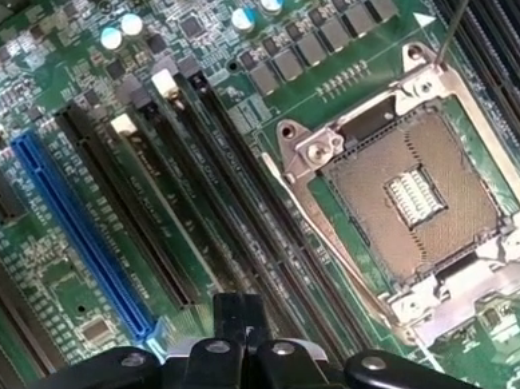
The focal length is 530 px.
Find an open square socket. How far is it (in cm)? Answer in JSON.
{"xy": [420, 187], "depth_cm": 20.2}
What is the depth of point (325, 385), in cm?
9.3
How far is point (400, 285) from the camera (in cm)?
20.2
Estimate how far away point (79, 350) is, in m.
0.213
